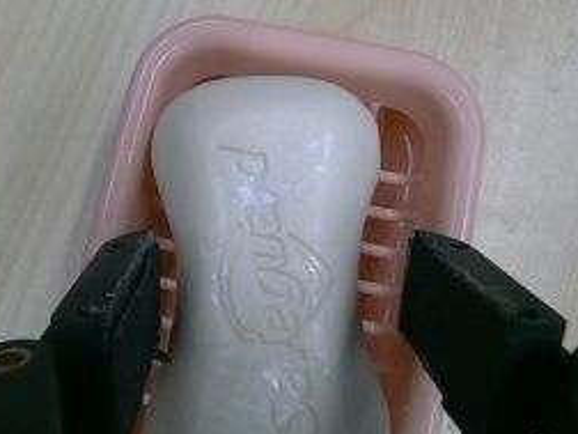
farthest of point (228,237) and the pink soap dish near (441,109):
pink soap dish near (441,109)
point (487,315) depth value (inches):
2.9
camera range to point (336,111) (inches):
3.8
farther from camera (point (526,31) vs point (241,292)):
point (526,31)
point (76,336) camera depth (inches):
2.5
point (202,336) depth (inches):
3.2
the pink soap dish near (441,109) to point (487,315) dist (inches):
2.4
